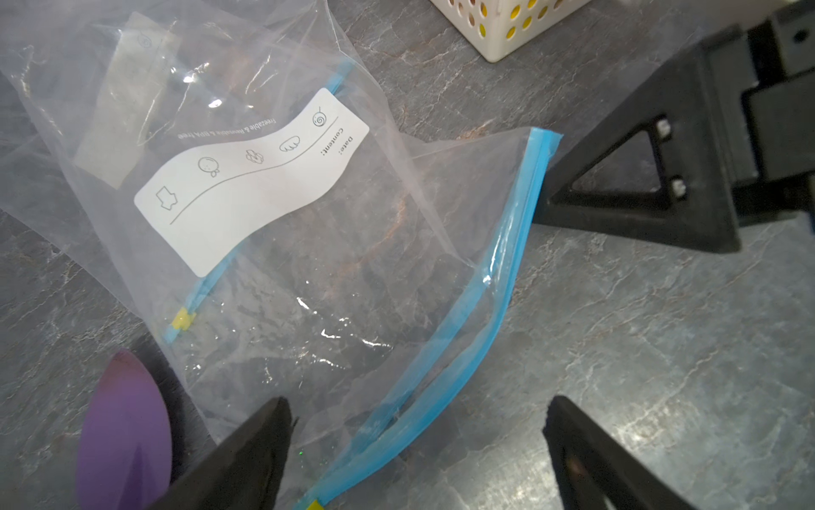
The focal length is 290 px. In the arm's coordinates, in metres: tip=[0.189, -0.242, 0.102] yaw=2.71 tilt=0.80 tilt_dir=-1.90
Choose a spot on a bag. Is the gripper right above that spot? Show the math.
Bag: pixel (312, 247)
Where the gripper would land: (427, 386)
Error right in the image: about -0.079 m
Error up in the image: about 0.086 m
Image right, in the arm's axes = (cos(yaw), sin(yaw)) = (cos(2.71), sin(2.71)) = (-0.908, 0.418)
Image up, in the arm's axes = (-sin(yaw), cos(yaw)) = (-0.418, -0.908)
Move = error right * image right + error up * image up = -0.079 * (-0.908, 0.418) + 0.086 * (-0.418, -0.908) = (0.036, -0.111) m
New position = tip + move = (0.189, -0.242) + (0.036, -0.111) = (0.225, -0.353) m
Distance to move = sqrt(0.036^2 + (-0.111)^2) = 0.117 m
Lined up (within 0.02 m)? 0.117 >= 0.02, so no
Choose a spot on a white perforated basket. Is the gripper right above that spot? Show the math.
White perforated basket: pixel (496, 24)
Where the gripper would land: (427, 386)
Error right in the image: about 0.058 m
Error up in the image: about 0.230 m
Image right, in the arm's axes = (cos(yaw), sin(yaw)) = (cos(2.71), sin(2.71)) = (-0.908, 0.418)
Image up, in the arm's axes = (-sin(yaw), cos(yaw)) = (-0.418, -0.908)
Move = error right * image right + error up * image up = 0.058 * (-0.908, 0.418) + 0.230 * (-0.418, -0.908) = (-0.149, -0.185) m
New position = tip + move = (0.189, -0.242) + (-0.149, -0.185) = (0.040, -0.427) m
Distance to move = sqrt((-0.149)^2 + (-0.185)^2) = 0.238 m
Lined up (within 0.02 m)? 0.238 >= 0.02, so no
